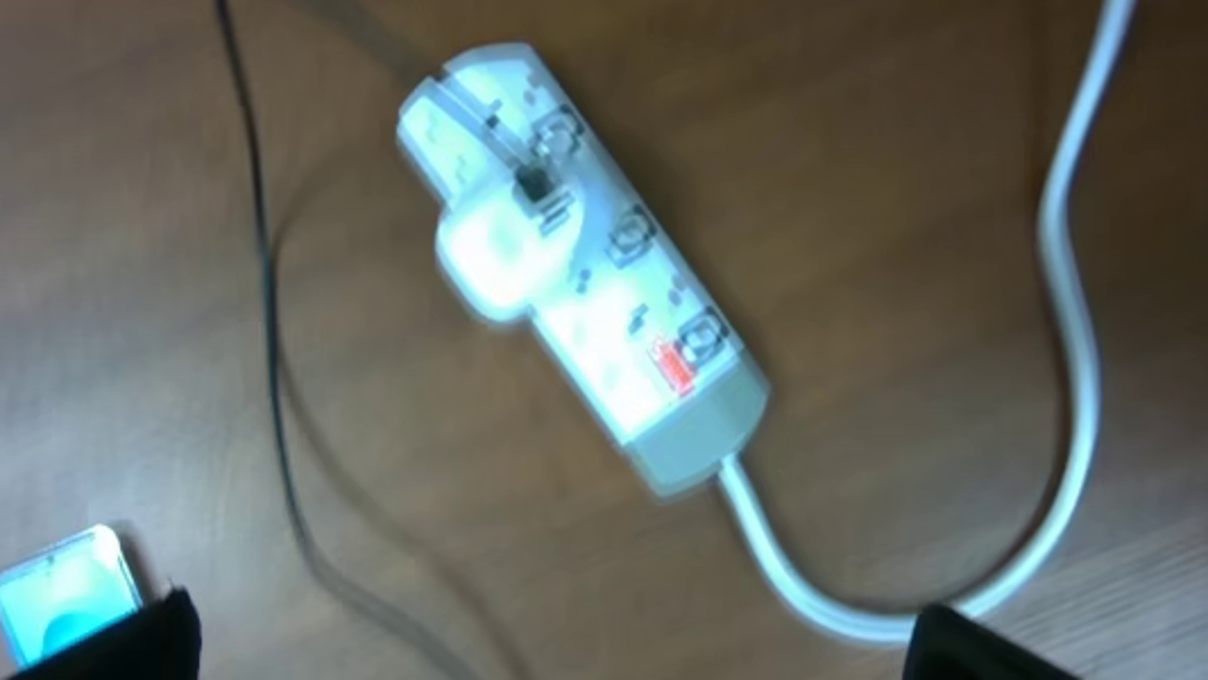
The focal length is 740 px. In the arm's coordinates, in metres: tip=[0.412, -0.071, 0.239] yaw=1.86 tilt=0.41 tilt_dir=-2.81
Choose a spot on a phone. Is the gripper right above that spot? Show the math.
Phone: at (64, 592)
Spot straight below the gripper: (566, 434)
Offset right in the image ≈ -0.239 m
Offset up in the image ≈ -0.078 m
Image right, in the arm's axes = (cos(yaw), sin(yaw)) = (cos(1.86), sin(1.86)) = (-0.285, 0.958)
Image up, in the arm's axes = (-sin(yaw), cos(yaw)) = (-0.958, -0.285)
Move = offset right × image right + offset up × image up = -0.239 × (-0.285, 0.958) + (-0.078) × (-0.958, -0.285) = (0.143, -0.207) m
New position = tip + move = (0.412, -0.071) + (0.143, -0.207) = (0.555, -0.278) m
Length of the move = √(0.143² + (-0.207)²) = 0.252 m
Lined up (within 0.02 m)? 0.252 ≥ 0.02, so no
